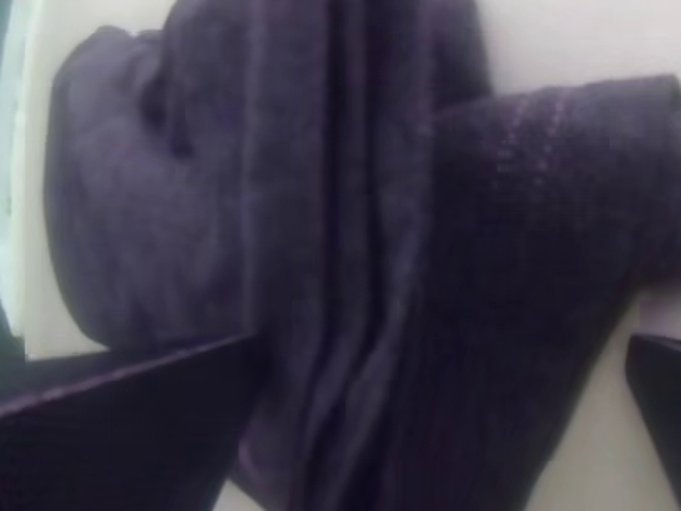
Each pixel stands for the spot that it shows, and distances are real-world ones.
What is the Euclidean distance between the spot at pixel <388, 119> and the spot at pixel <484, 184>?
I get 2.0 centimeters.
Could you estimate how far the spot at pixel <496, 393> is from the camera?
Its depth is about 10.3 centimeters.
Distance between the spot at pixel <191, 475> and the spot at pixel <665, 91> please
Somewhere around 10.2 centimeters.
